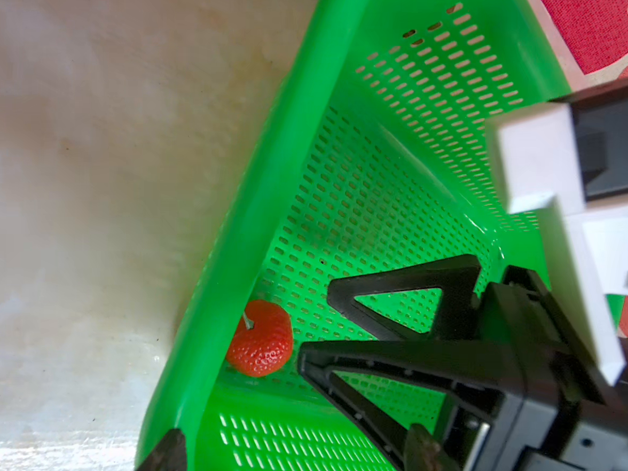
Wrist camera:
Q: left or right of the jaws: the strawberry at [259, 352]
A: Aligning the TCP with the strawberry at [259, 352] requires a shift to the left.
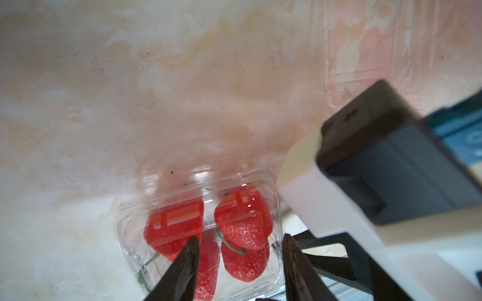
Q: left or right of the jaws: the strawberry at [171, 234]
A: Aligning the TCP with the strawberry at [171, 234] requires a shift to the left.
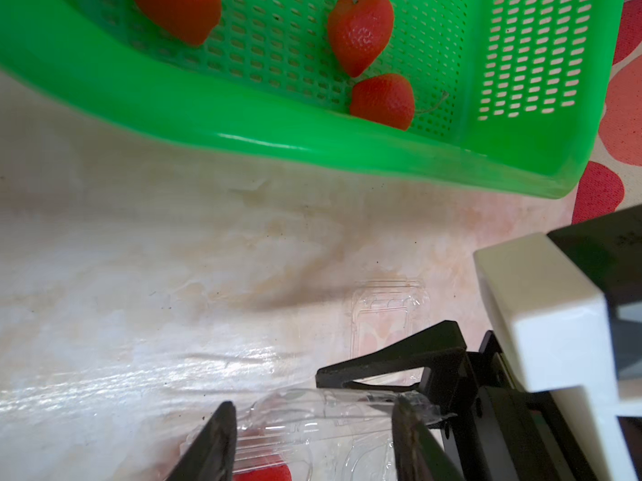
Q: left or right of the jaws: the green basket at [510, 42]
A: Aligning the TCP with the green basket at [510, 42] requires a shift to the right.
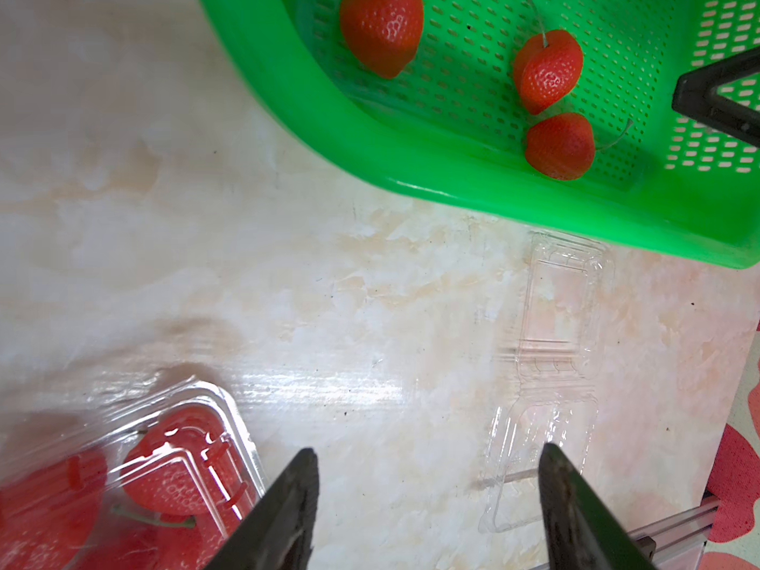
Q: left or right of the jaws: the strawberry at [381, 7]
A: Aligning the TCP with the strawberry at [381, 7] requires a shift to the left.
